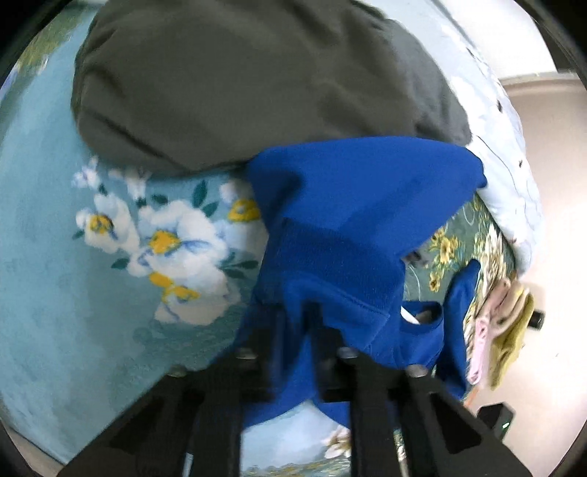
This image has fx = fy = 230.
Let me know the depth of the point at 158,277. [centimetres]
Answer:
Roughly 17.0 centimetres from the viewpoint.
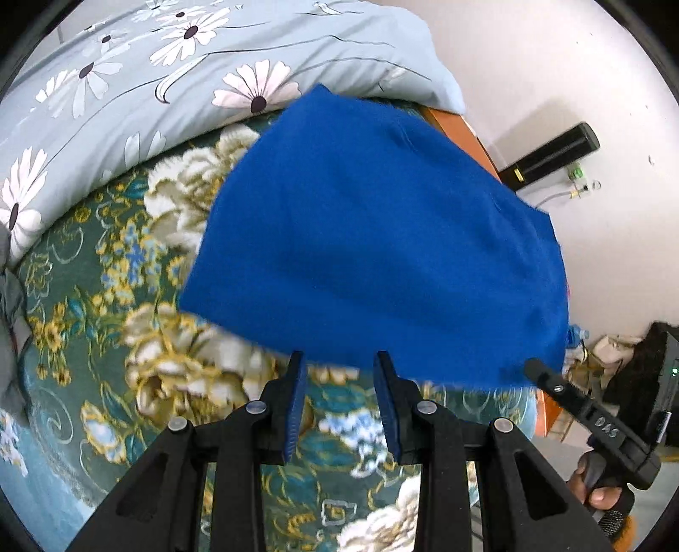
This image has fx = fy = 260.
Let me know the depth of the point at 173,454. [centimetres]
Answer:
Roughly 5.2 centimetres from the viewpoint.
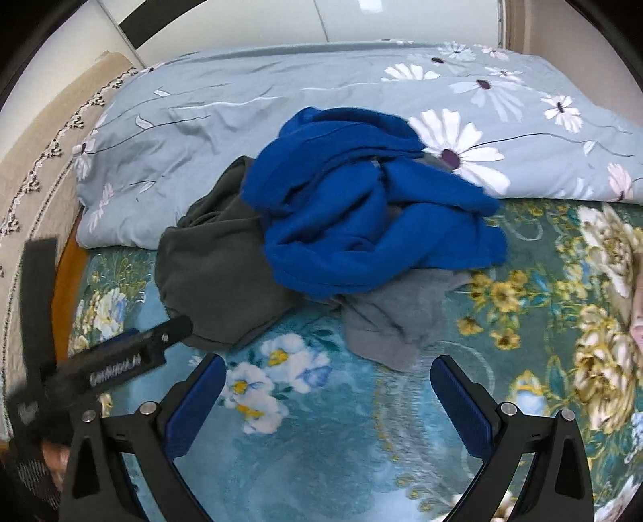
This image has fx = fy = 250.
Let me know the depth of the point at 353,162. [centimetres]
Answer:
Roughly 26.2 centimetres from the viewpoint.
